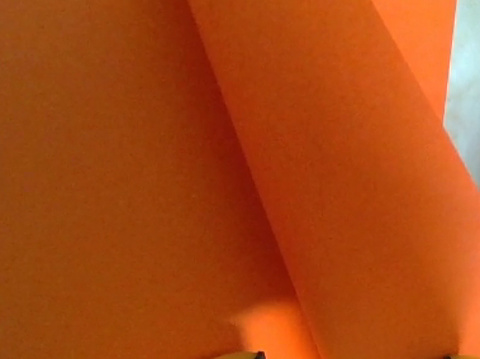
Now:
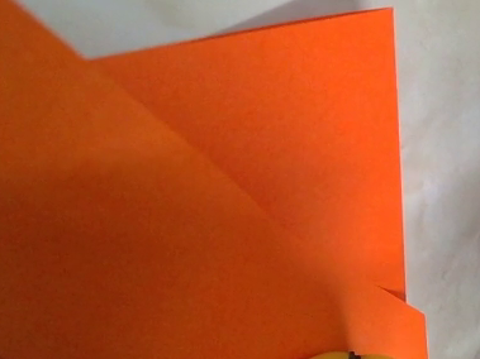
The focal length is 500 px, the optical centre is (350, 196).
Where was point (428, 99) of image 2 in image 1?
[470, 68]
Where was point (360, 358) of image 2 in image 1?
on the gripper
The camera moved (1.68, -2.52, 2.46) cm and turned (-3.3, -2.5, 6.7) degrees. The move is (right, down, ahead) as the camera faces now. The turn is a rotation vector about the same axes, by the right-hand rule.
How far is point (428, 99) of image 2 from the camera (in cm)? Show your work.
In image 1: (470, 68)
Lens distortion: small
Without the rotation = (470, 68) rotated by (3.3, 2.5, -6.7) degrees = (478, 20)
Disparity in y = 20 - 99 = -79 px
Pixels from centre = 20 - 196 = -176 px
Depth = (focal length × move down - pixels from centre × move ahead) / disparity = (500 × (-2.52) - (-176) × 2.46) / (-79) = (-1260 - (-432.96)) / (-79) = -827.04 / (-79) = 10.5 cm
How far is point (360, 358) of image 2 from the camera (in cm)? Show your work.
In image 1: it moves with the camera, so can't triangulate
Depth ≈ 8.7 cm
